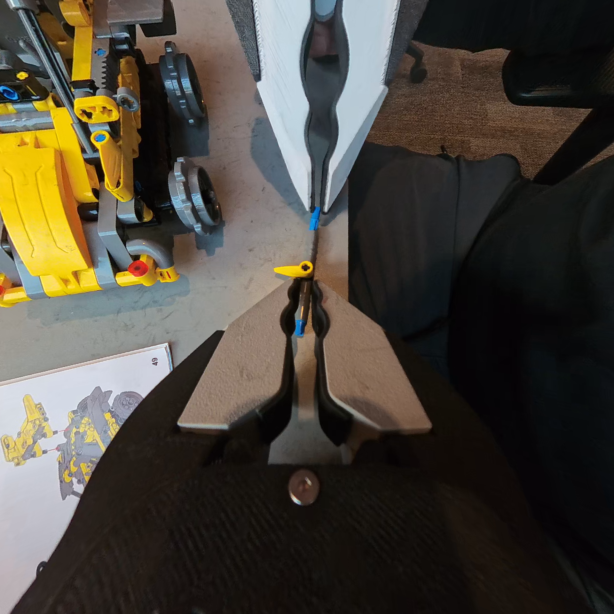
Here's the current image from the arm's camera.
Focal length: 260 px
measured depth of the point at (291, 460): 0.132 meters.
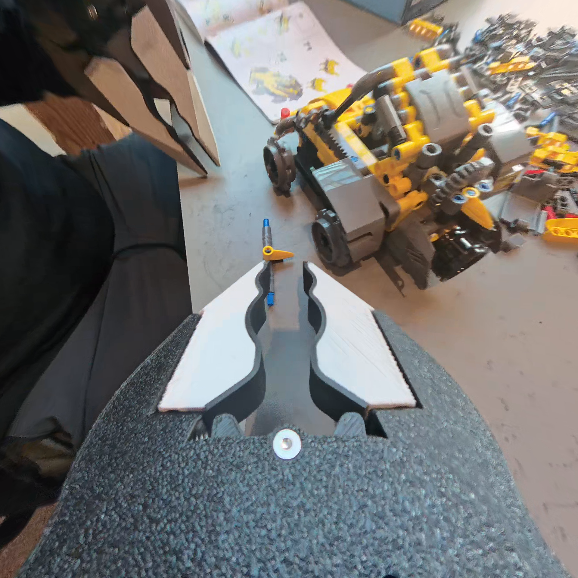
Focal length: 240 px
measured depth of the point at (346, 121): 0.161 meters.
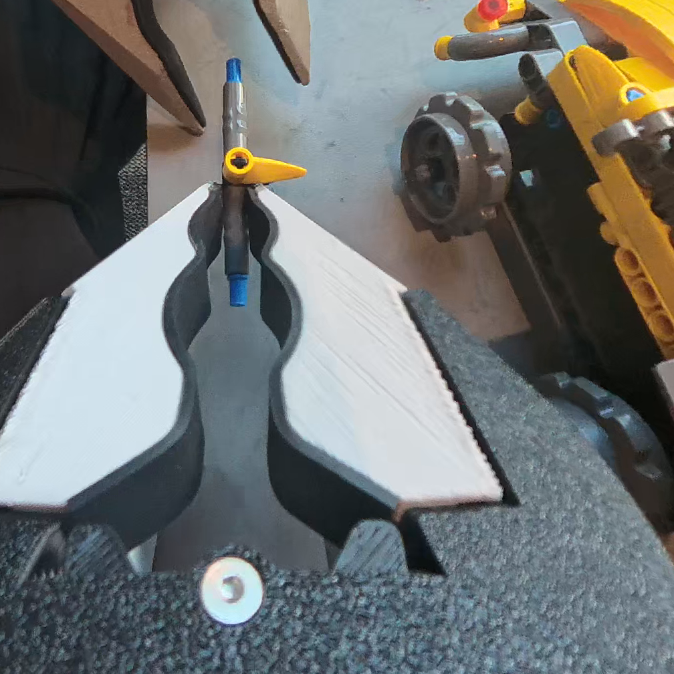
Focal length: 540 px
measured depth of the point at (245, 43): 0.171 meters.
